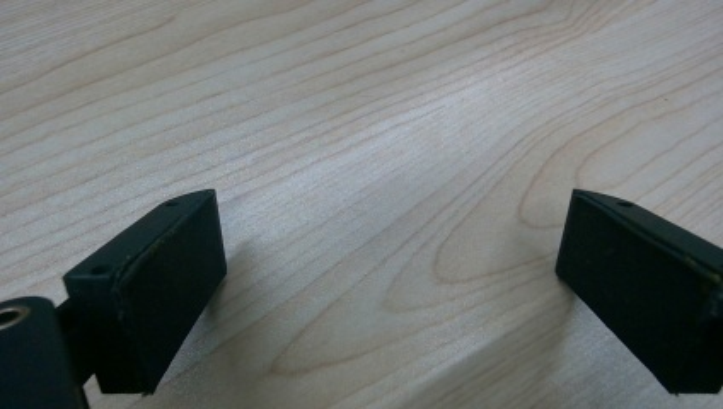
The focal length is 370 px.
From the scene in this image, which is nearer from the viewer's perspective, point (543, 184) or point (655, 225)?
point (655, 225)

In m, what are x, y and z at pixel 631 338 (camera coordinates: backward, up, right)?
(-0.075, -0.027, 0.055)

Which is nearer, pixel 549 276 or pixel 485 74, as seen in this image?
pixel 549 276

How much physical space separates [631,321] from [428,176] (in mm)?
66

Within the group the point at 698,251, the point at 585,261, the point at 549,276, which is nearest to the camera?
the point at 698,251

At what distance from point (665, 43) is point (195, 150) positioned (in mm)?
188

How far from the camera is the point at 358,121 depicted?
13.0 centimetres

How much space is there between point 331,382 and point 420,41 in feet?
0.417

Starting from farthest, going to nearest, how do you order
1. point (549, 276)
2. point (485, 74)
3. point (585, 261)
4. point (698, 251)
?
point (485, 74)
point (549, 276)
point (585, 261)
point (698, 251)

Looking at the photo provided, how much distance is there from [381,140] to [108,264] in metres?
0.088

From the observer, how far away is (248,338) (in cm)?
10.0

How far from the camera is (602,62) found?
145mm

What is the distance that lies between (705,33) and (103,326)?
0.226m

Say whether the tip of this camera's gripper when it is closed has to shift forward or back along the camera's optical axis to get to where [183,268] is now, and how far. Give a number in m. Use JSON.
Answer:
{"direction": "back", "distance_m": 0.038}

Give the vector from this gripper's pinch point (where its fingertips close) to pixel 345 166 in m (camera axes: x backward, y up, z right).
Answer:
(-0.009, 0.020, -0.015)

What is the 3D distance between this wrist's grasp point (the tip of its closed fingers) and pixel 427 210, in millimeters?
13

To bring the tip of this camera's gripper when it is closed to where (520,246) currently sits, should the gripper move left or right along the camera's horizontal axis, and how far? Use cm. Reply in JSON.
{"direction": "right", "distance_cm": 3.9}

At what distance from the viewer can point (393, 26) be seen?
151 millimetres

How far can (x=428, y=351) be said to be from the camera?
0.326 feet

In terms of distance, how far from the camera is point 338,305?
0.104m

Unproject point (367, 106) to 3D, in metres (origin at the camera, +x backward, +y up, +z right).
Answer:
(-0.133, 0.035, 0.002)

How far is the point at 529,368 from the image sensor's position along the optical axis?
0.321 ft

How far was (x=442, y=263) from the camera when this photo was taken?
11.0 centimetres

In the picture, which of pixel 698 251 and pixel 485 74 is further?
pixel 485 74

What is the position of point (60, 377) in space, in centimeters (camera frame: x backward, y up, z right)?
(-4.8, -2.3, -3.9)

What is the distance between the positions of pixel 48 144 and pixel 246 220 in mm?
75

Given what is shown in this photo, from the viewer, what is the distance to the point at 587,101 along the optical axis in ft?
0.448
